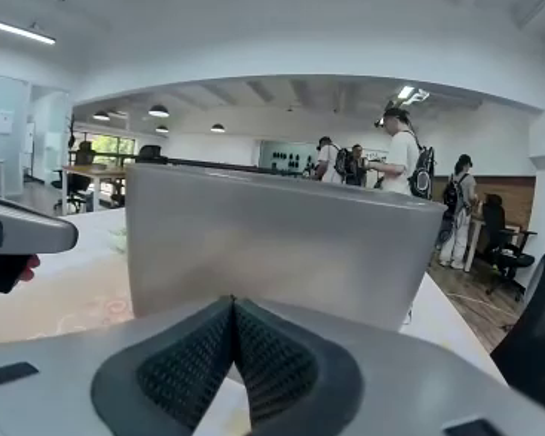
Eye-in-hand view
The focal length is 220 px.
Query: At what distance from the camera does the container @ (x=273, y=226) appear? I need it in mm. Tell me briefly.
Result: 173 millimetres from the camera.
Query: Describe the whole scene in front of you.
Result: A large grey container sits on a white table right in front of your gripper. Behind it is a bright, open room with white walls, desks, office chairs and hanging lamps. Several people wearing backpacks are standing in the background on the right.
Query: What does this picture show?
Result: It shows a close view of a grey container on a white table, with your gripper's jaws in front of it and people standing in an office-like room behind.
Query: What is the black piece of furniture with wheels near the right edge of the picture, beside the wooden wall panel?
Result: It is a black office chair.
